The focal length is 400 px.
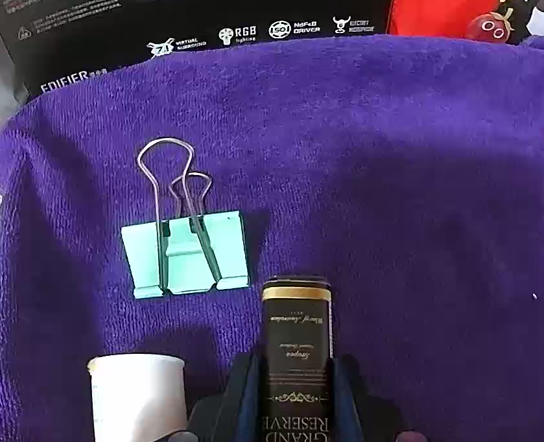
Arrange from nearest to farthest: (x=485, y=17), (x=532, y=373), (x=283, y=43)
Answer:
1. (x=532, y=373)
2. (x=283, y=43)
3. (x=485, y=17)

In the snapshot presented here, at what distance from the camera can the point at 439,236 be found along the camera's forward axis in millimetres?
146

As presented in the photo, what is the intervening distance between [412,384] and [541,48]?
206 millimetres

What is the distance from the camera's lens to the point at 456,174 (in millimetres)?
161

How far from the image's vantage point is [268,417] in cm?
10.4

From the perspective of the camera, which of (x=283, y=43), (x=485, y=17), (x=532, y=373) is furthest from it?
(x=485, y=17)

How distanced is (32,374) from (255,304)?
0.08 metres

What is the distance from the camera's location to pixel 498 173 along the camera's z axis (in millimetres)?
162

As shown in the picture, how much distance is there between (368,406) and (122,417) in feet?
0.21

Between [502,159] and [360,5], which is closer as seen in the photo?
[502,159]

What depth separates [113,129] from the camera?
0.16 metres

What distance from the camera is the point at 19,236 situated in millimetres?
119

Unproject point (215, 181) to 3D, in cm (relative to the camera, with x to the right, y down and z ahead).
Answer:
(-2.3, -1.6, 16.1)

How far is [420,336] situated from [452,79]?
12.5 centimetres

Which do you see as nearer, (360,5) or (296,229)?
(296,229)

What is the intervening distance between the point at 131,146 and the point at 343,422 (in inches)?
5.25

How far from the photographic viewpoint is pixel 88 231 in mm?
142

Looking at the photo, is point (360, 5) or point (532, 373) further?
point (360, 5)

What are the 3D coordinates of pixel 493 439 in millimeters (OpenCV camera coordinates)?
(75, 73, 105)

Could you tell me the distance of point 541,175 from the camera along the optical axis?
16.2cm

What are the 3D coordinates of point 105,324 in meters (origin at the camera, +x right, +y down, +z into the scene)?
(-0.060, 0.035, 0.129)

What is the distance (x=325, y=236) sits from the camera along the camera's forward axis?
5.80 inches

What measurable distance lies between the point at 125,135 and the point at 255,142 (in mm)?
56
